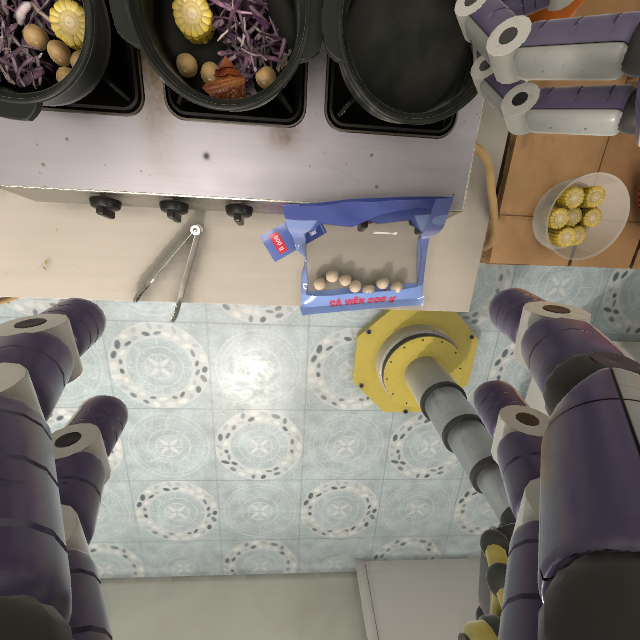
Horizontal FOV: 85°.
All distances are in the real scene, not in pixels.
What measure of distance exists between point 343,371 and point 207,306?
690 millimetres

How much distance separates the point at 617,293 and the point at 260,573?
2.469 metres

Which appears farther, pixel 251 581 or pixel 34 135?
pixel 251 581

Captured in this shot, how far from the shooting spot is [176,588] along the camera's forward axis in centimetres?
201.9

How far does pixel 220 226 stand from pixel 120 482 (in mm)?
1772

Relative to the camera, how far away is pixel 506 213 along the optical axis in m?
0.782

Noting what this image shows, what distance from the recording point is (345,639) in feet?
6.016

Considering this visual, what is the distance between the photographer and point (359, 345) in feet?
5.115

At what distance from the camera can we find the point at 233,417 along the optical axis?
1707mm

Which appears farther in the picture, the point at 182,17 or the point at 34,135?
the point at 34,135

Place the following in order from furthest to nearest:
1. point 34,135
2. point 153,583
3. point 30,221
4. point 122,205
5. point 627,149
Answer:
point 153,583 > point 627,149 > point 30,221 > point 122,205 > point 34,135

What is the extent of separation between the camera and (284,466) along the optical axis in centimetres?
183.5

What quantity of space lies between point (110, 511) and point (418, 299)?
2.073 metres

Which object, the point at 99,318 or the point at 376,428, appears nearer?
the point at 99,318

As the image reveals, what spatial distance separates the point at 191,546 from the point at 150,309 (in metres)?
1.449

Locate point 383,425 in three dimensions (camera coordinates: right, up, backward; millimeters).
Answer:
(327, -543, -1781)

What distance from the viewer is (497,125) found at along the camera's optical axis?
608 millimetres

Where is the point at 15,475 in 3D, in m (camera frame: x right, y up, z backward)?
(-0.061, -0.031, -0.069)

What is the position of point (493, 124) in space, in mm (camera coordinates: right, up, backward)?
(305, 343, -607)

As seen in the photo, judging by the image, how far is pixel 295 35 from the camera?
417 millimetres

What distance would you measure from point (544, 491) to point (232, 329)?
1.533 metres

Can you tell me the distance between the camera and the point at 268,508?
1.934m

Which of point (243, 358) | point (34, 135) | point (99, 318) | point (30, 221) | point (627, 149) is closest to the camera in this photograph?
point (99, 318)
